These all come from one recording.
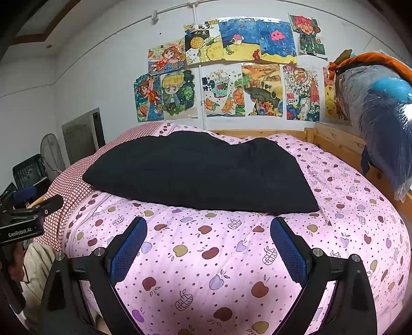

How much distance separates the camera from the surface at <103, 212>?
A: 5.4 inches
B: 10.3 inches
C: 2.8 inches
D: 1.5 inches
B
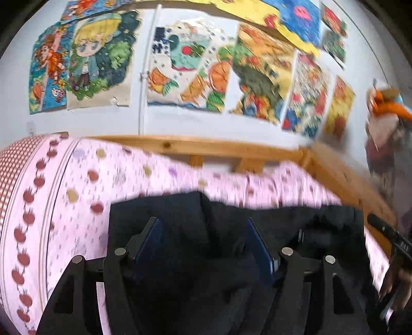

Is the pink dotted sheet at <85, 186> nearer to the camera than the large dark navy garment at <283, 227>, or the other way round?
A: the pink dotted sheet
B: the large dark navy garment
A
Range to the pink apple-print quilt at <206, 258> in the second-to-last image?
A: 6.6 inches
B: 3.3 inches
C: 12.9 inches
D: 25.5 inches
A
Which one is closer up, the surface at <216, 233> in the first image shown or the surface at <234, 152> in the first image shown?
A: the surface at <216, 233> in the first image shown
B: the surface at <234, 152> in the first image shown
A
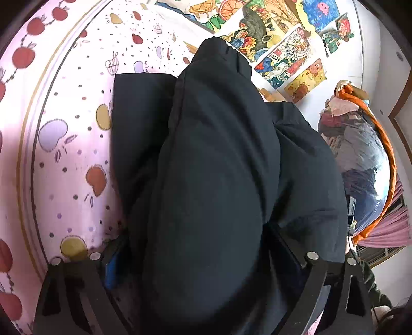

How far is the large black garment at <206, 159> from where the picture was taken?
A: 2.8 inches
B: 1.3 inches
A
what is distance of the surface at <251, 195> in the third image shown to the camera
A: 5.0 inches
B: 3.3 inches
B
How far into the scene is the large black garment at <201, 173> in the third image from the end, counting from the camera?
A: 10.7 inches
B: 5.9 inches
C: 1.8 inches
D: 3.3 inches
A
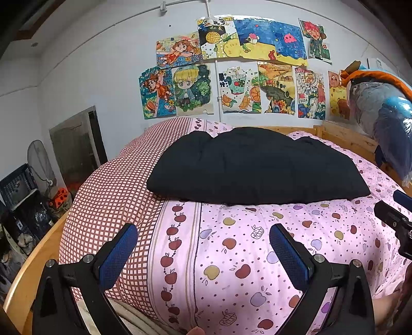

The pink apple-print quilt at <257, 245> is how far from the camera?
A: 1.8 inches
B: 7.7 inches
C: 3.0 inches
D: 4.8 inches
B
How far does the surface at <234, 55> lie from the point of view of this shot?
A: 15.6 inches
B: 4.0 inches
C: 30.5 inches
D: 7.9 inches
C
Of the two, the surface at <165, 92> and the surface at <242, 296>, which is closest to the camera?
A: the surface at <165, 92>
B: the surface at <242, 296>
B
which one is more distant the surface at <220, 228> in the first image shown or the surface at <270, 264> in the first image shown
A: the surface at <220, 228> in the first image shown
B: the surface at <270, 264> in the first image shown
A
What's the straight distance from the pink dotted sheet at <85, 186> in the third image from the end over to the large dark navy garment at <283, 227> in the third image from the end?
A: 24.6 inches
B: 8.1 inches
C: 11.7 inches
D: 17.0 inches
C
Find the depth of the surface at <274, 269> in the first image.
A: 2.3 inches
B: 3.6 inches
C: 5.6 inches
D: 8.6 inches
C
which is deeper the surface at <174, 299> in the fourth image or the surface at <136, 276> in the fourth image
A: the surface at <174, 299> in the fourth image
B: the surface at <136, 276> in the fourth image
B
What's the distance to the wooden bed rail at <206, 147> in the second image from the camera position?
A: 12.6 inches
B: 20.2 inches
B
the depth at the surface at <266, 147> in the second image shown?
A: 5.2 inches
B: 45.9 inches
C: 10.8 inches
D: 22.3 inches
D
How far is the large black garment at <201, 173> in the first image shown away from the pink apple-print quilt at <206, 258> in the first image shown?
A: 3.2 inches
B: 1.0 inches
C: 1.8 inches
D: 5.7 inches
D
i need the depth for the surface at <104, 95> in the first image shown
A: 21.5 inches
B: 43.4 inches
B
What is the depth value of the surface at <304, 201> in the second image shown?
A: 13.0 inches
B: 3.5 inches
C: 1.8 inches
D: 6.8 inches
A
